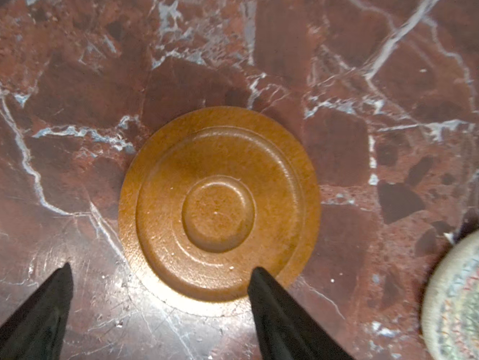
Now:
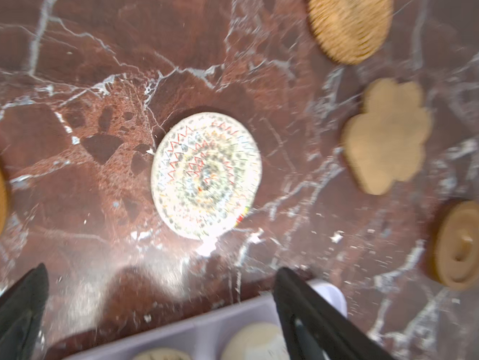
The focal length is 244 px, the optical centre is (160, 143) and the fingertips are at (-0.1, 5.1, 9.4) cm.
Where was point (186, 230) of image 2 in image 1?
[449, 359]
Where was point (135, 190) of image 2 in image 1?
[406, 274]
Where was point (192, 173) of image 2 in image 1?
out of view
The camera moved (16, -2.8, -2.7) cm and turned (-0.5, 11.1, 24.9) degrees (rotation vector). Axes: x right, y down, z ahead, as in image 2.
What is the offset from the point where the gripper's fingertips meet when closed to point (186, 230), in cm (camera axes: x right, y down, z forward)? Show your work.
Match in image 1: (449, 359)
Lens distortion: small
Without the rotation = (449, 359) rotated by (0.5, -11.1, -24.9) degrees = (402, 210)
Shift in x = 402 - 186 = 216 px
Pixels from centre = 402 - 160 = 242 px
Depth = (focal length × move right - pixels from centre × move ahead) / shift = (244 × 16 - 242 × (-2.7)) / 216 = (3904 - (-653.4)) / 216 = 4557.4 / 216 = 21.1 cm
Right of the camera ≈ 2.2 cm
Down from the camera ≈ 7.1 cm
From the fingertips = (right, down, depth) - fingertips = (2.2, 7.1, 21.1) - (-0.1, 5.1, 9.4) = (2.3, 2.0, 11.7) cm
If I closed now, would that point be between the fingertips? no
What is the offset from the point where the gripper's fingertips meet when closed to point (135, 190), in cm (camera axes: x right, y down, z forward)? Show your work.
Match in image 1: (406, 274)
Lens distortion: small
Without the rotation = (406, 274) rotated by (0.5, -11.1, -24.9) degrees = (350, 163)
Shift in x = 350 - 135 = 215 px
Pixels from centre = 350 - 160 = 190 px
Depth = (focal length × move right - pixels from centre × move ahead) / shift = (244 × 16 - 190 × (-2.7)) / 215 = (3904 - (-513)) / 215 = 4417 / 215 = 20.5 cm
Right of the camera ≈ -2.1 cm
Down from the camera ≈ 3.7 cm
From the fingertips = (right, down, depth) - fingertips = (-2.1, 3.7, 20.5) - (-0.1, 5.1, 9.4) = (-2.0, -1.4, 11.1) cm
If I closed now, would that point be between the fingertips? no
